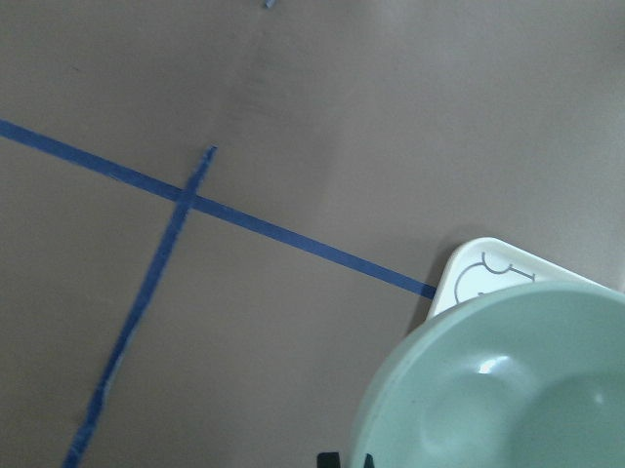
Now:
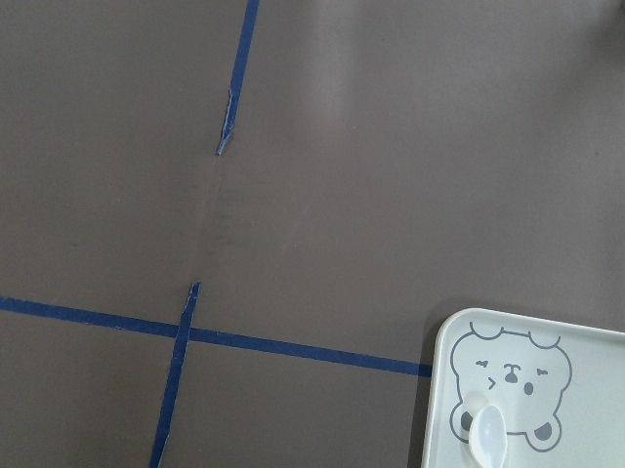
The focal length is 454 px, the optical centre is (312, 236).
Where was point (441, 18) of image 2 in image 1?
out of view
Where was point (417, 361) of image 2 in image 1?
[422, 280]
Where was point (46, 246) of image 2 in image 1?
[38, 60]
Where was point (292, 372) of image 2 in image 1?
[296, 266]
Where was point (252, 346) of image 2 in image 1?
[259, 230]
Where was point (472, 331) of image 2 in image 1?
[482, 262]
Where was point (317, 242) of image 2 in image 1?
[350, 133]
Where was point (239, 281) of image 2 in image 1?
[258, 156]
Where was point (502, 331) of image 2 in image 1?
[510, 267]
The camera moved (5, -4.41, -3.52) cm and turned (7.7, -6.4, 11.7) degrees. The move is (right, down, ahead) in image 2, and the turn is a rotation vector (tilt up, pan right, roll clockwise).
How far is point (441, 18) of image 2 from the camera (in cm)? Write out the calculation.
In image 1: out of view, so can't triangulate
Depth: about 42.7 cm
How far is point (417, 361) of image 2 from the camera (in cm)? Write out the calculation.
In image 1: (422, 280)
Lens distortion: small
Without the rotation = (422, 280) rotated by (-7.7, 6.4, -11.7) degrees = (493, 315)
Parallax in x = 493 - 417 = 76 px
Pixels from centre = 493 - 312 = 181 px
Depth = (focal length * move right - pixels from centre * move ahead) / parallax = (454 * 5 - 181 * (-3.52)) / 76 = (2270 - (-637.12)) / 76 = 2907.12 / 76 = 38.3 cm
